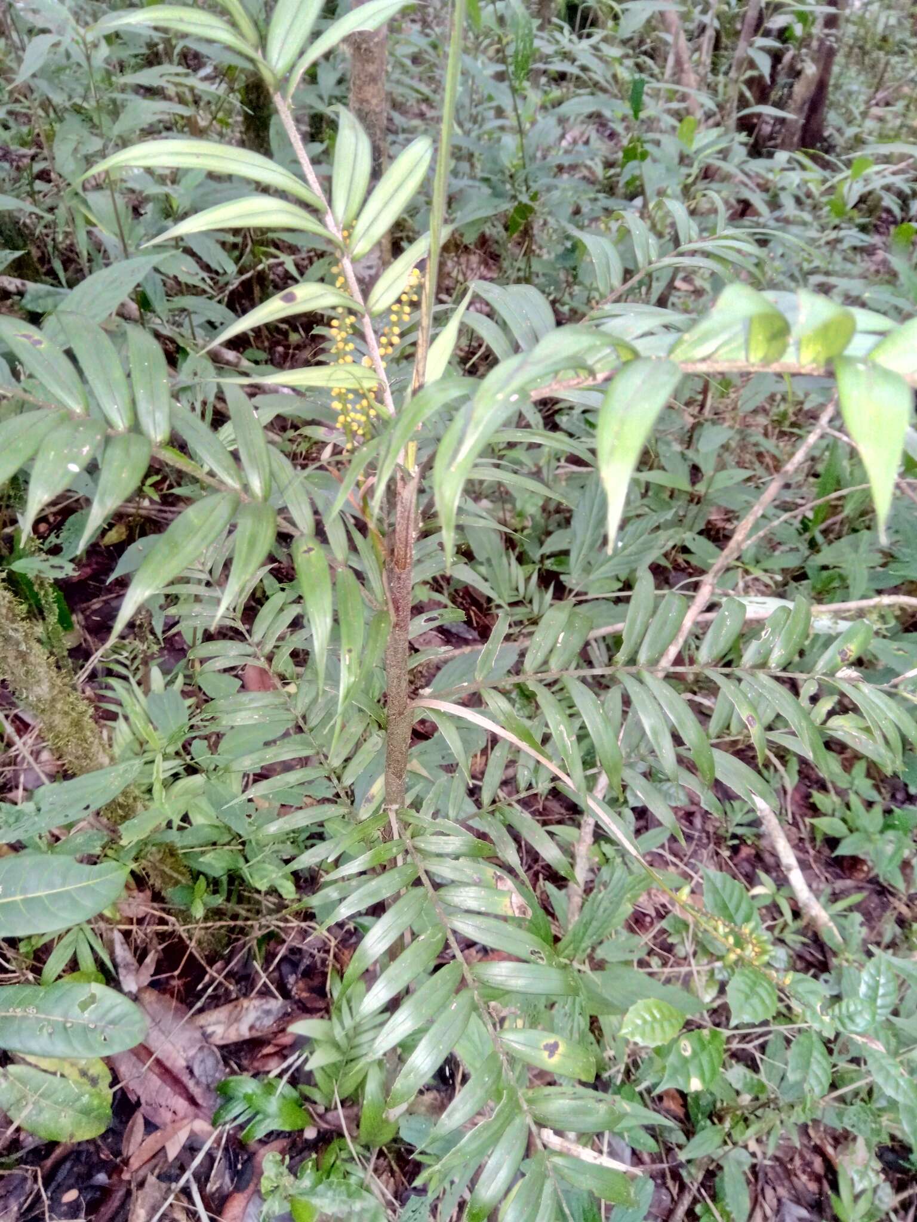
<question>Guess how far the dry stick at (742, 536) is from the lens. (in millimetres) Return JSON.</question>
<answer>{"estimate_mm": 1067}</answer>
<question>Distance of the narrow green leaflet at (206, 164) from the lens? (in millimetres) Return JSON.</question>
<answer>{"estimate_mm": 594}</answer>
